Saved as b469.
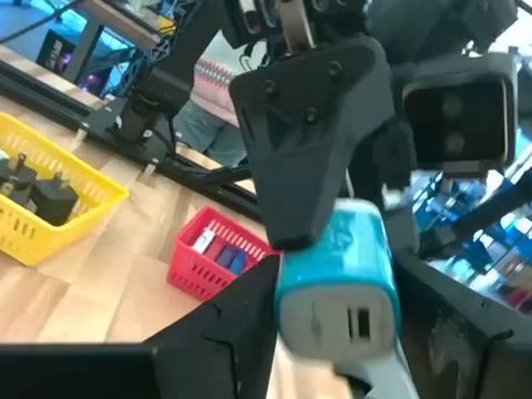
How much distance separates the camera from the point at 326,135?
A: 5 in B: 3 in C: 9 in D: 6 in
A
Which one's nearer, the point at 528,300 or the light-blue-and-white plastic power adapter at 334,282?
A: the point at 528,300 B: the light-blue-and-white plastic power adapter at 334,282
B
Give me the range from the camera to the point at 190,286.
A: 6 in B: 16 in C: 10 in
B
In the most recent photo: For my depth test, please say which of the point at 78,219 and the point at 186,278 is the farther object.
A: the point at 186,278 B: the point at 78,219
A
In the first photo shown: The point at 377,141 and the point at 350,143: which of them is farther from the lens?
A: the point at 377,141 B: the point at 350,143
A
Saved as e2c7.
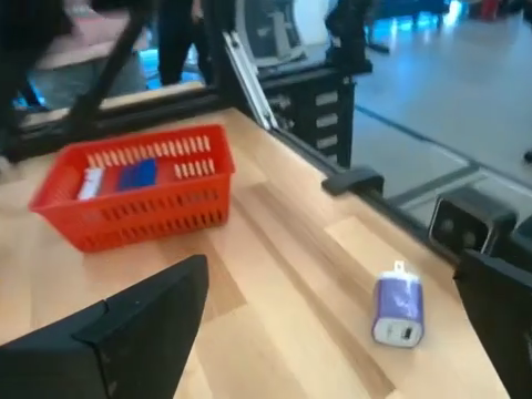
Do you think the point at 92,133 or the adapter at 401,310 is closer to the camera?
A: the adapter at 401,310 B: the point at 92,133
A
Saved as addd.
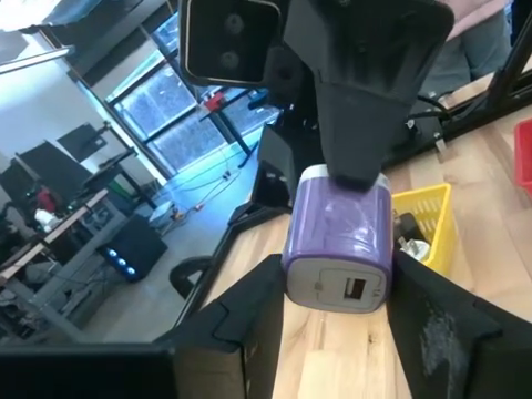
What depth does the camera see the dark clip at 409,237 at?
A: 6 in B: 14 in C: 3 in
B
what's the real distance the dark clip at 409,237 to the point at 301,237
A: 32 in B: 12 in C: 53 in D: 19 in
B
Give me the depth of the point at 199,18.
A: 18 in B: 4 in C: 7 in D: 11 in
C
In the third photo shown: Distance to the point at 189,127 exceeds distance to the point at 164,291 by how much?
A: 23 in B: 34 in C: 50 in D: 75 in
D
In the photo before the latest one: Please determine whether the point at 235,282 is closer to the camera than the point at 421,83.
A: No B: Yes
B
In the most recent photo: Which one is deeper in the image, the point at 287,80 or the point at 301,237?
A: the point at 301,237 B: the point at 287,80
B
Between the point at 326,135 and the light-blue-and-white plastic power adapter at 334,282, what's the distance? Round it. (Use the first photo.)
2 in.
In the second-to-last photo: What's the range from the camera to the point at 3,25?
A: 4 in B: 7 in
B
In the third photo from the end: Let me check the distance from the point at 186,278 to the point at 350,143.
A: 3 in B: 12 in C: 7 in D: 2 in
B
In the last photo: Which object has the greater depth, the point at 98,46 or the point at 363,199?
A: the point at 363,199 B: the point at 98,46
B
